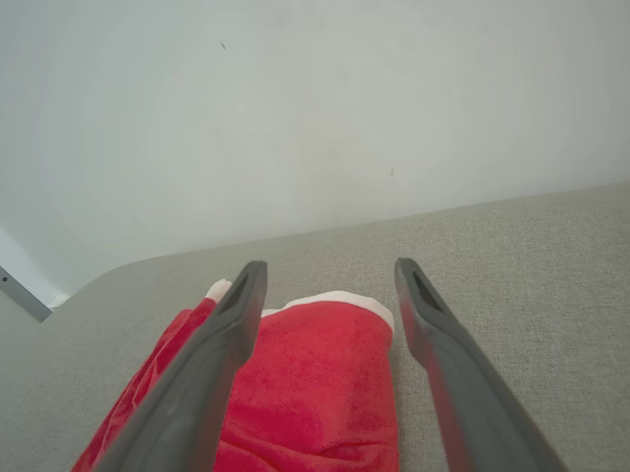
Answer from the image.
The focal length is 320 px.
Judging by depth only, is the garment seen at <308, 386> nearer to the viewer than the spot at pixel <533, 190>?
yes

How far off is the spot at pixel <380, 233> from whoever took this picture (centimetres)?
I'd estimate 37.5 cm.

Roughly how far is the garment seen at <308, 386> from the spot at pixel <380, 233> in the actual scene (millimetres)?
Best guess: 236 mm.

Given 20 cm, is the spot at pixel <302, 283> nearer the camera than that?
no

